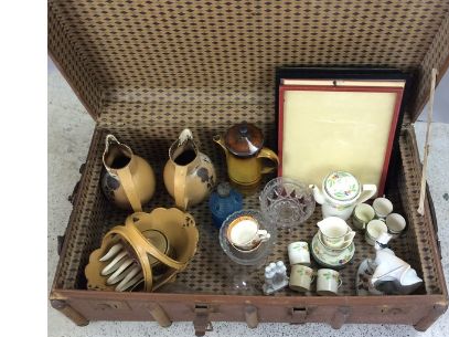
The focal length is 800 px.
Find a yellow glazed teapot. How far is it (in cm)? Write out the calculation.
Location: (246, 156)
Endpoints: (237, 124), (255, 188)
Size in the image = sqrt((255 - 237)^2 + (188 - 124)^2) = 66 px
Actual size: about 17.4 cm
Depth = focal length * actual size / size in the image = 800 * 17.4 / 66 = 210.9 cm
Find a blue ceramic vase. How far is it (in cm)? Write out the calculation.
Location: (224, 203)
Endpoints: (215, 225), (231, 188)
Size in the image = sqrt((231 - 215)^2 + (225 - 188)^2) = 40 px
Actual size: about 10.9 cm
Depth = focal length * actual size / size in the image = 800 * 10.9 / 40 = 218.0 cm
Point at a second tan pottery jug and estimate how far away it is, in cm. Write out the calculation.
Location: (188, 172)
Endpoints: (184, 129), (191, 206)
Size in the image = sqrt((191 - 184)^2 + (206 - 129)^2) = 77 px
Actual size: about 20.3 cm
Depth = focal length * actual size / size in the image = 800 * 20.3 / 77 = 210.9 cm
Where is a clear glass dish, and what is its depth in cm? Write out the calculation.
Location: (287, 202)
Endpoints: (260, 198), (314, 207)
Size in the image = sqrt((314 - 260)^2 + (207 - 198)^2) = 55 px
Actual size: about 15.3 cm
Depth = focal length * actual size / size in the image = 800 * 15.3 / 55 = 222.5 cm
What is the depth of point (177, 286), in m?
2.106
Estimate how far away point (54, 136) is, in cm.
250.5
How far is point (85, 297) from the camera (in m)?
1.950
